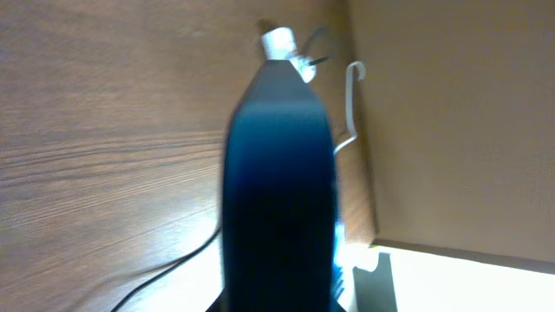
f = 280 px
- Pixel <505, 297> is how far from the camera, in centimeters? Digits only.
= 74.9
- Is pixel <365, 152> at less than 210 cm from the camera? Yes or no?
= yes
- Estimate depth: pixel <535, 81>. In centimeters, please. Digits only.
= 65.6
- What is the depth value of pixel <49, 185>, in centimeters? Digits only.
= 24.5
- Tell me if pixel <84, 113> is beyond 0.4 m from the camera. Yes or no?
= no
